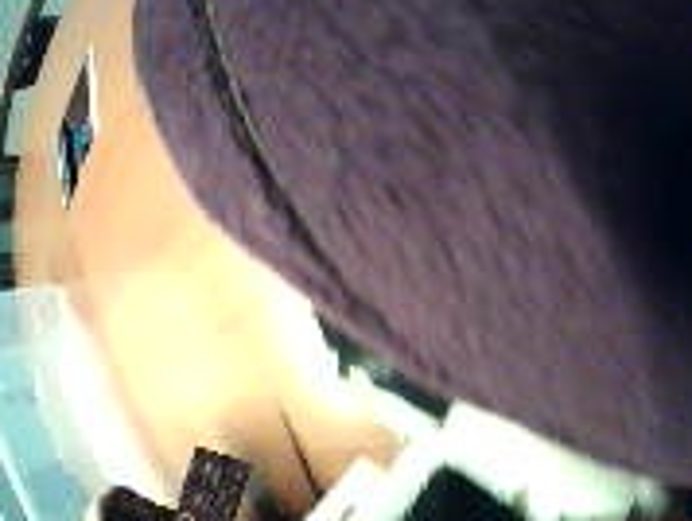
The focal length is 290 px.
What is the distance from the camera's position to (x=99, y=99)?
198mm

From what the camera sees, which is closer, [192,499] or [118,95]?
[192,499]

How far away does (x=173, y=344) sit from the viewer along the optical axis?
5.96 inches

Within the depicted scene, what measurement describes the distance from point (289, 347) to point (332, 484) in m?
0.065

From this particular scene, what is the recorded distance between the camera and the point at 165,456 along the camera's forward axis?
181 millimetres

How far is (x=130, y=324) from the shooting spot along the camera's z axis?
181 millimetres

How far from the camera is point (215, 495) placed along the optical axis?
85mm

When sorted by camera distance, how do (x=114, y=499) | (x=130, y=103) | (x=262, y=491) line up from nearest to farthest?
1. (x=114, y=499)
2. (x=262, y=491)
3. (x=130, y=103)

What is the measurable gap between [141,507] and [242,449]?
0.202ft

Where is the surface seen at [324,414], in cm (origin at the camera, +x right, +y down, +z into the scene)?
(-0.7, 5.9, 10.3)

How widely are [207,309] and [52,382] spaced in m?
0.279

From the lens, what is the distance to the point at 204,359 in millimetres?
137

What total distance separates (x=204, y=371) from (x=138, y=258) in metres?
0.091

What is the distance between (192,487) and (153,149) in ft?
0.590

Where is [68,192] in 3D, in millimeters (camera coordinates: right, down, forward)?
(-324, -103, 259)

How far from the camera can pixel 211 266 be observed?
0.422 feet

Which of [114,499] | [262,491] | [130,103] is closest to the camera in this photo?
[114,499]

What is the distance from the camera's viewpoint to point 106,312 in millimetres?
206

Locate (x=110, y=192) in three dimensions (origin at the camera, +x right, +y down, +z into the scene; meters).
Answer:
(-0.175, -0.062, 0.183)

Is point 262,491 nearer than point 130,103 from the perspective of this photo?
Yes

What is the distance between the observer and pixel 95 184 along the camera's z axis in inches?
7.92

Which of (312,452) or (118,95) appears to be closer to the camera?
(312,452)

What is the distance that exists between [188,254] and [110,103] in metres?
0.178
